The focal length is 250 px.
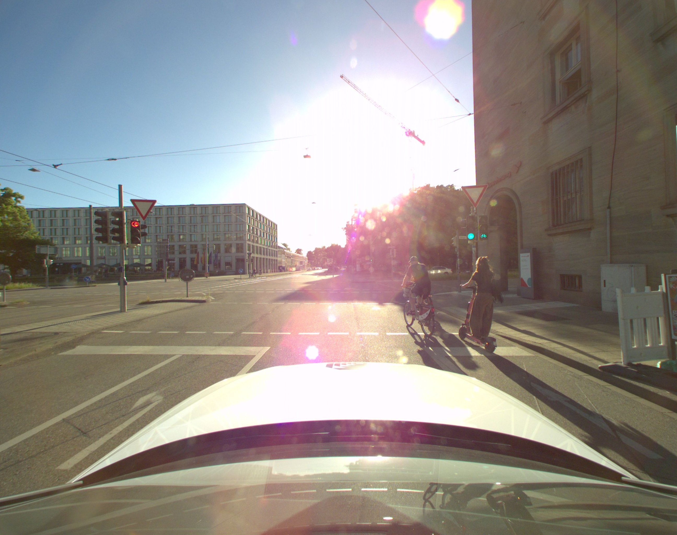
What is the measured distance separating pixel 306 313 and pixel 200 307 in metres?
4.71

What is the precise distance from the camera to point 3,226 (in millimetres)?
35313

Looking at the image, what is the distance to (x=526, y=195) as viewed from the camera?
1040cm

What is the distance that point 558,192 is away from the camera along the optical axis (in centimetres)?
873

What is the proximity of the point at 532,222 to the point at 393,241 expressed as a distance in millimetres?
32564

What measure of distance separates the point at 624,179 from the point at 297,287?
1723 cm

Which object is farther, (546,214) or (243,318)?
(546,214)

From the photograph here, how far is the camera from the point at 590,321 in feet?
19.7

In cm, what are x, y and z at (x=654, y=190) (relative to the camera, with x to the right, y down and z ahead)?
(746, -178, 607)

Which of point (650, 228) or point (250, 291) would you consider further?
point (250, 291)

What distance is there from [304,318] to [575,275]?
29.3 ft

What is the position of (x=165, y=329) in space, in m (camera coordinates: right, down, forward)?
(-4.57, 1.61, 6.51)

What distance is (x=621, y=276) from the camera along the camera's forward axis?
6.56 metres

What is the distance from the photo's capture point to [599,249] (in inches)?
292

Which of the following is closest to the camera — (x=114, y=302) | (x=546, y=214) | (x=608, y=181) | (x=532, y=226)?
(x=608, y=181)

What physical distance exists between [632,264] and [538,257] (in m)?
3.53

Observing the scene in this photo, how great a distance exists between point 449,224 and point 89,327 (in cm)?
4394

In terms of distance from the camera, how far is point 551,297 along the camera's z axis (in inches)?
362

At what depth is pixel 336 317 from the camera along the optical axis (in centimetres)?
794

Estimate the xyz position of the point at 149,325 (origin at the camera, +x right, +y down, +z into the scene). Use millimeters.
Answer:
(-5340, 1603, 6961)

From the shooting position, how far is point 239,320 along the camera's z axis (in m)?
7.47

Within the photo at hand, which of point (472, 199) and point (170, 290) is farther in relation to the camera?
point (170, 290)

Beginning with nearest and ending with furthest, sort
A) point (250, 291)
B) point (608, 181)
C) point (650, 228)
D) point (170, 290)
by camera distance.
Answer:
point (650, 228) < point (608, 181) < point (250, 291) < point (170, 290)
